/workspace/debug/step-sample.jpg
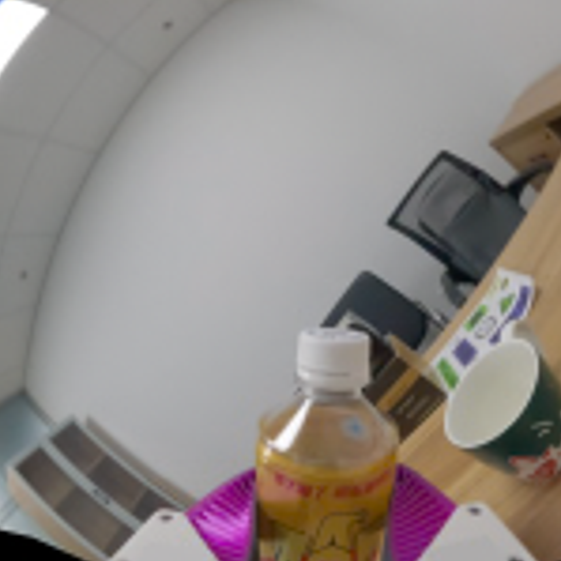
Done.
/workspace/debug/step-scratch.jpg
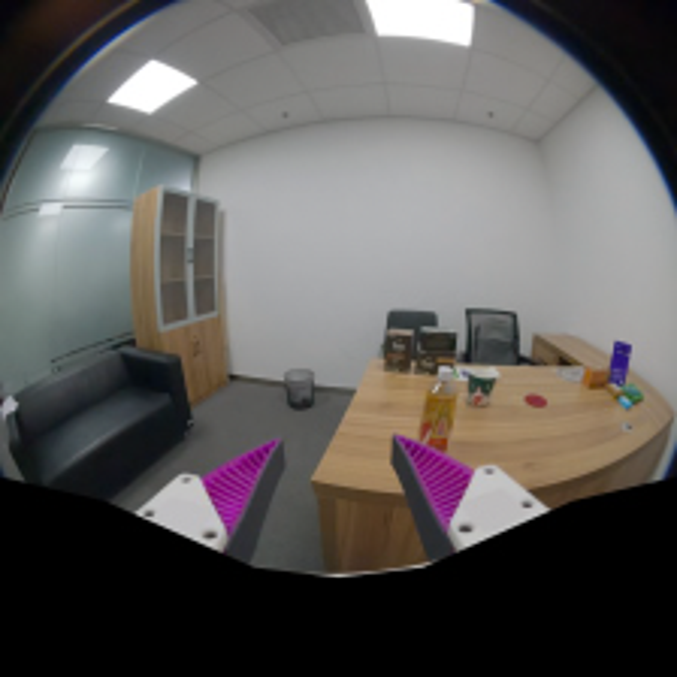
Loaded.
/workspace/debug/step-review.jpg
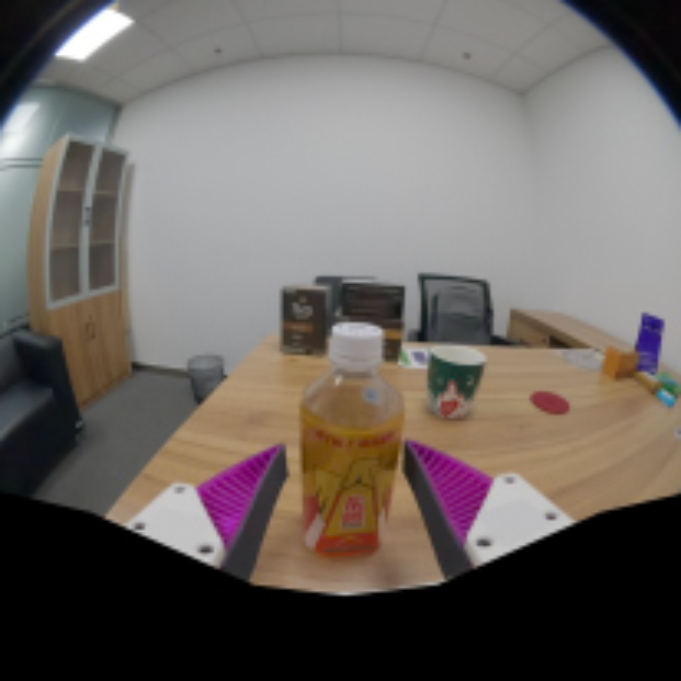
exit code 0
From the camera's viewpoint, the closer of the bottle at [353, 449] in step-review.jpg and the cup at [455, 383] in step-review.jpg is the bottle.
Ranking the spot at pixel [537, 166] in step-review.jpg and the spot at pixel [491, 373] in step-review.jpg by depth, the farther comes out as the spot at pixel [537, 166] in step-review.jpg.
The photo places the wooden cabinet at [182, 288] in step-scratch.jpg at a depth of 181.8 cm.
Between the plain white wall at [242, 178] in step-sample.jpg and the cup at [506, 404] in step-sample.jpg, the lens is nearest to the cup.
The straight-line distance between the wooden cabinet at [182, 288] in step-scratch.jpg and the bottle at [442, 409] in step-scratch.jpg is 205.1 cm.
